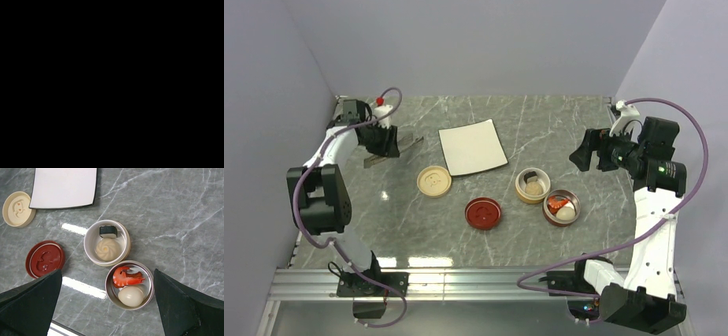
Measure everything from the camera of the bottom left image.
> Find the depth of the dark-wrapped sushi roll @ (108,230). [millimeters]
About 390 mm.
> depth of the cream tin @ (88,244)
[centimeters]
About 41.4 cm.
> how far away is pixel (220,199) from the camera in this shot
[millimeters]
About 386 mm.
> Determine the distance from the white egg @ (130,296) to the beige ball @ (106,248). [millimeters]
About 127 mm.
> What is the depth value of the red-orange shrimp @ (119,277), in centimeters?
About 37.9 cm.
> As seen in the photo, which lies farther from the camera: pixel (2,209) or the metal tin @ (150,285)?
Pixel (2,209).
